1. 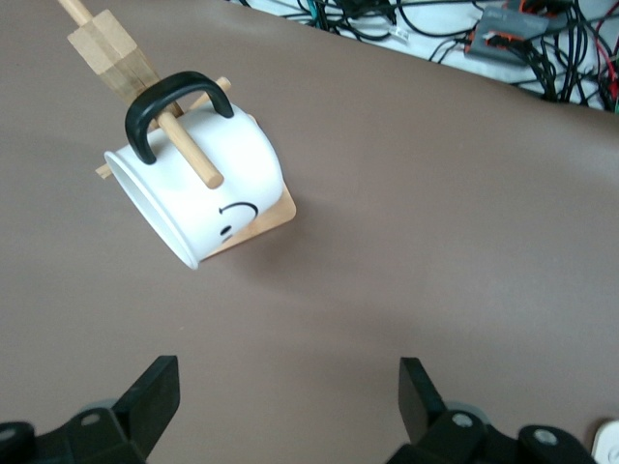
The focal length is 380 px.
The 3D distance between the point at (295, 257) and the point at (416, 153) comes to 23.0 centimeters.
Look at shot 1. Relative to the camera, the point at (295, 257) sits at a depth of 51.8 centimeters.
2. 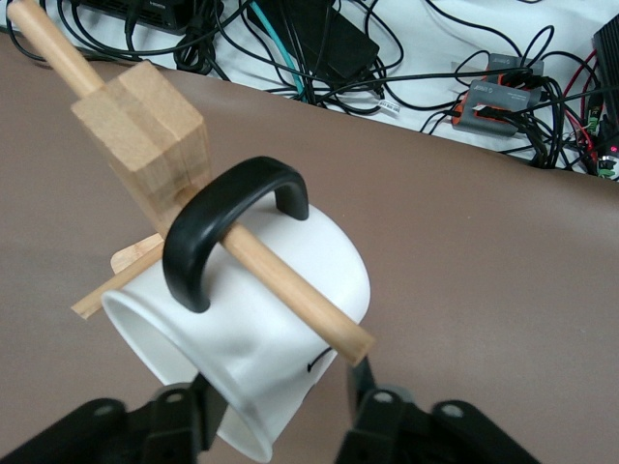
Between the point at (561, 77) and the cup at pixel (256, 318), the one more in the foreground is the cup at pixel (256, 318).
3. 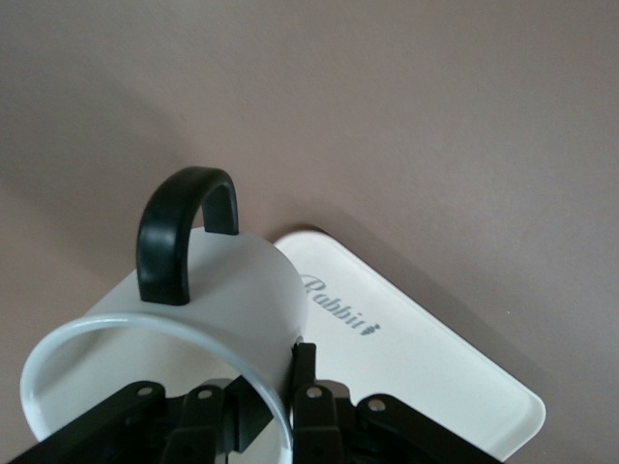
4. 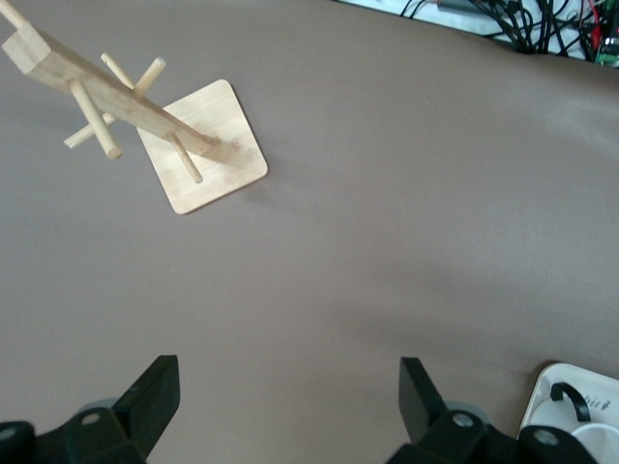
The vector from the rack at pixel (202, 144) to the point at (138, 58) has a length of 18.7 centimeters.
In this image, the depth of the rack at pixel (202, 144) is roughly 54.5 centimeters.
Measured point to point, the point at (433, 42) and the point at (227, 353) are 57.1 centimeters apart.
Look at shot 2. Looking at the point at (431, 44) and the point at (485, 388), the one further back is the point at (431, 44).
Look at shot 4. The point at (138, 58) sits 58.2 centimeters from the camera.
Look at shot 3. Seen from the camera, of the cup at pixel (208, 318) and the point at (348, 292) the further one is the point at (348, 292).
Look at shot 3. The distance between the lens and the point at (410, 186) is 28.0 centimeters.
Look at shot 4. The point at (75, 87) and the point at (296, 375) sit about 48.0 centimeters from each other.
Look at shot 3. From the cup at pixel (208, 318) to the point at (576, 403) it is 39.1 centimeters.
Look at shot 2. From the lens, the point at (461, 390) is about 44.4 centimeters away.
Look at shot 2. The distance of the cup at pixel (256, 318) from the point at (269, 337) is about 0.8 centimeters.
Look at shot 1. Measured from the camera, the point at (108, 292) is 49.9 centimeters away.
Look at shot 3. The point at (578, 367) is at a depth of 34.0 centimeters.
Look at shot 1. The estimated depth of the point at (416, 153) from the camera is 54.1 centimeters.
